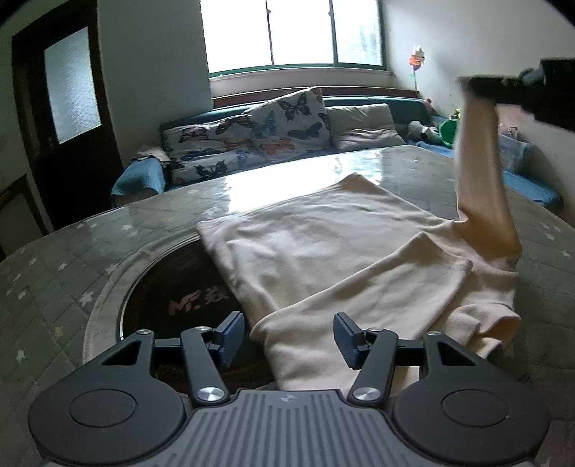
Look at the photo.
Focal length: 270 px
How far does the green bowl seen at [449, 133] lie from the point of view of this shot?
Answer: Approximately 177.9 centimeters.
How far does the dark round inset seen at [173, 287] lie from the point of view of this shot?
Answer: Approximately 28.3 centimeters.
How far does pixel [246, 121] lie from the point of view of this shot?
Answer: Approximately 163.9 centimeters.
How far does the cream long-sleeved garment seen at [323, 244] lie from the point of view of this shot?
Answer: Approximately 31.1 centimeters.
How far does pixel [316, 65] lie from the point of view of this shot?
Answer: Approximately 236.5 centimeters.
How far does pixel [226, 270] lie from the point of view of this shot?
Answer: Approximately 28.1 centimeters.
